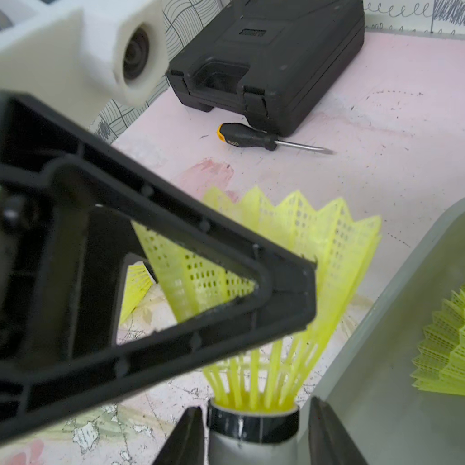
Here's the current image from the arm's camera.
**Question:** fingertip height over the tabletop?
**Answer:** 0.155 meters

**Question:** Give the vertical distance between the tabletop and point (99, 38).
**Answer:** 0.227 meters

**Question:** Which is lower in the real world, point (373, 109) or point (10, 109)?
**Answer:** Point (373, 109)

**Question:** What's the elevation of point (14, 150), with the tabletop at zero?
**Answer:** 0.233 meters

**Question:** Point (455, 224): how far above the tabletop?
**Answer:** 0.060 meters

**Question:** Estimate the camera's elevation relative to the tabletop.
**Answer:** 0.257 meters

